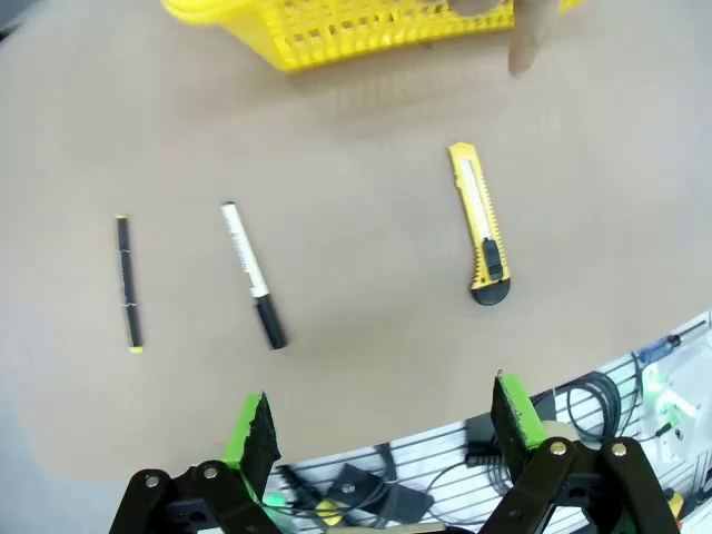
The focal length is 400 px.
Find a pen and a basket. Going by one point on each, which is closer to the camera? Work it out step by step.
Pen: at (260, 294), depth ≈ 34.5 cm
Basket: at (297, 33), depth ≈ 24.1 cm
Comparison: 24.1 < 34.5
Closer to the camera: basket
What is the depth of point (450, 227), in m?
0.347
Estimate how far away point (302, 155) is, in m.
0.341
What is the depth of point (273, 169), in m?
0.342
